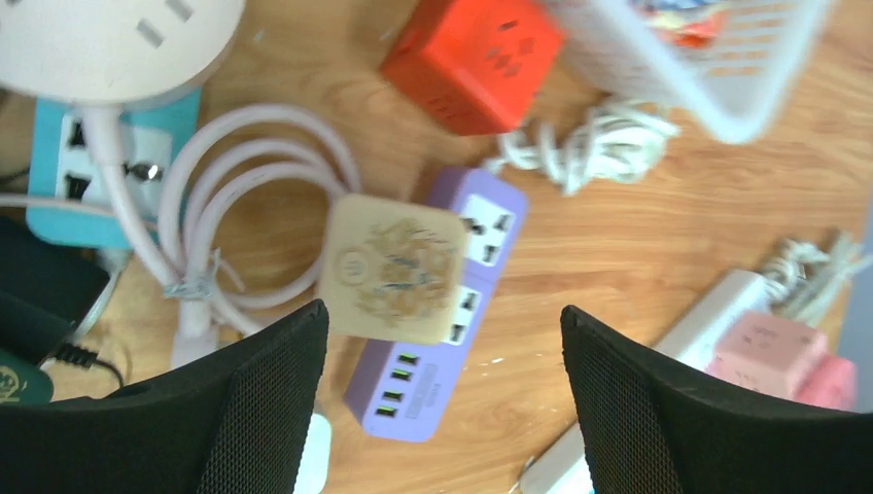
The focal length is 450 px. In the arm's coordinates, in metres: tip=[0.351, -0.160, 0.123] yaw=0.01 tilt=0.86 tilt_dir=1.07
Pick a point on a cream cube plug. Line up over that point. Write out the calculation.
Cream cube plug: pixel (395, 242)
Where the gripper would land: (404, 286)
Offset right in the image ≈ -0.002 m
Offset up in the image ≈ 0.017 m
Image right, in the arm's axes = (cos(yaw), sin(yaw)) = (cos(0.01), sin(0.01)) = (1.000, 0.010)
Image up, in the arm's axes = (-sin(yaw), cos(yaw)) = (-0.010, 1.000)
Move = offset right · image right + offset up · image up = -0.002 · (1.000, 0.010) + 0.017 · (-0.010, 1.000) = (-0.002, 0.017) m
Target = tip + move = (0.351, -0.160) + (-0.002, 0.017) = (0.349, -0.143) m
Length of the move = √((-0.002)² + 0.017²) = 0.017 m
Lined up before the move (within 0.02 m)? 0.017 < 0.02, so yes
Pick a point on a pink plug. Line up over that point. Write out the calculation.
Pink plug: pixel (771, 350)
Where the gripper would land: (404, 286)
Offset right in the image ≈ 0.340 m
Offset up in the image ≈ -0.091 m
Image right, in the arm's axes = (cos(yaw), sin(yaw)) = (cos(0.01), sin(0.01)) = (1.000, 0.010)
Image up, in the arm's axes = (-sin(yaw), cos(yaw)) = (-0.010, 1.000)
Move = offset right · image right + offset up · image up = 0.340 · (1.000, 0.010) + (-0.091) · (-0.010, 1.000) = (0.341, -0.088) m
Target = tip + move = (0.351, -0.160) + (0.341, -0.088) = (0.692, -0.248) m
Length of the move = √(0.341² + (-0.088)²) = 0.352 m
Lined up before the move (within 0.02 m)? 0.352 ≥ 0.02, so no
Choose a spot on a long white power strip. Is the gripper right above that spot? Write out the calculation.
Long white power strip: pixel (556, 475)
Where the gripper would land: (404, 286)
Offset right in the image ≈ 0.152 m
Offset up in the image ≈ -0.174 m
Image right, in the arm's axes = (cos(yaw), sin(yaw)) = (cos(0.01), sin(0.01)) = (1.000, 0.010)
Image up, in the arm's axes = (-sin(yaw), cos(yaw)) = (-0.010, 1.000)
Move = offset right · image right + offset up · image up = 0.152 · (1.000, 0.010) + (-0.174) · (-0.010, 1.000) = (0.154, -0.172) m
Target = tip + move = (0.351, -0.160) + (0.154, -0.172) = (0.505, -0.332) m
Length of the move = √(0.154² + (-0.172)²) = 0.231 m
Lined up (within 0.02 m)? 0.231 ≥ 0.02, so no
